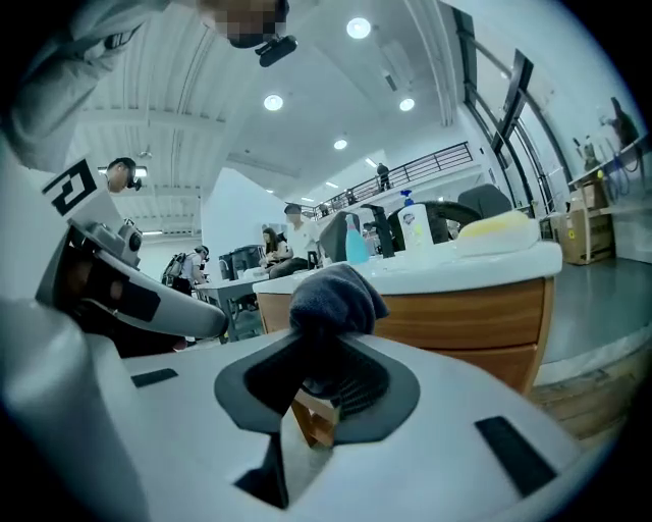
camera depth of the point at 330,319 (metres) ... 0.1
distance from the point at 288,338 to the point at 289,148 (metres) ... 6.6
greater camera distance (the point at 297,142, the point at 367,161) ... point at 367,161
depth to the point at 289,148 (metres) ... 5.1
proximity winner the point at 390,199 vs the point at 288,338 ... point at 288,338
